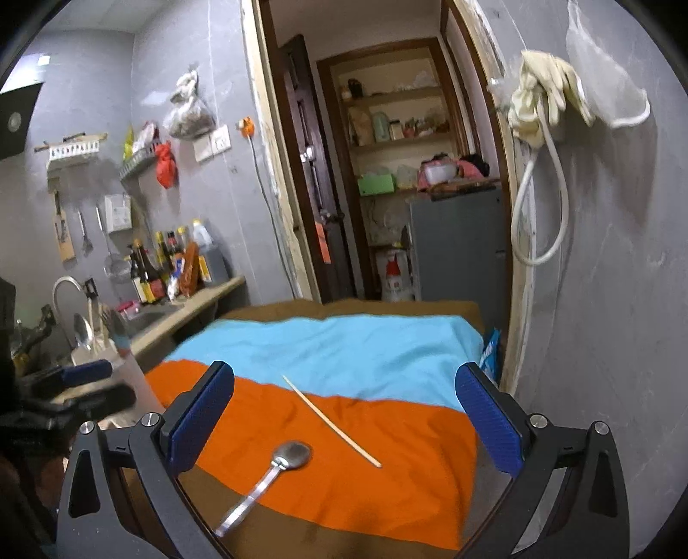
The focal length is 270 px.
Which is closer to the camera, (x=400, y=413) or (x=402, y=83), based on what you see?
(x=400, y=413)

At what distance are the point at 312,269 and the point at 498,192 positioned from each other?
83.1cm

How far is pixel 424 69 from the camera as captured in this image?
1.45 metres

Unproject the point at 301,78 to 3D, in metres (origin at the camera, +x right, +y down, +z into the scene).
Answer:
(-0.237, -1.234, 1.189)

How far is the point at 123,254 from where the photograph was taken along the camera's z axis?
0.86 metres

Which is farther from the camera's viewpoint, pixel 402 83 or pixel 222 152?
pixel 402 83

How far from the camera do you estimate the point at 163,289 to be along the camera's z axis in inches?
34.38

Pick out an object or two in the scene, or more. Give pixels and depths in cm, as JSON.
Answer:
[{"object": "spoon", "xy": [267, 482], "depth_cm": 19.1}, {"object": "caddy", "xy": [129, 379], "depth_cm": 21.3}, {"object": "grey fridge", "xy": [456, 245], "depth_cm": 103.6}]

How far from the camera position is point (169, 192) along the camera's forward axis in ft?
2.92

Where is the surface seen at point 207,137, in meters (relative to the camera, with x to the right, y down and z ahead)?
(-0.479, -0.534, 0.748)

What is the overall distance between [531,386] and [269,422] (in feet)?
3.18

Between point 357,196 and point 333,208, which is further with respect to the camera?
point 357,196

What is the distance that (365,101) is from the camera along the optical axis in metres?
1.67

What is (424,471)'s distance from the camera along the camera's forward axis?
18.2 centimetres

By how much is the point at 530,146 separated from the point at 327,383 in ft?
2.23

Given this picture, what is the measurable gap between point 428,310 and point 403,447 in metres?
0.23

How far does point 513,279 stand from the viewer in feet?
2.35

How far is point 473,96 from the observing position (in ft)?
3.73
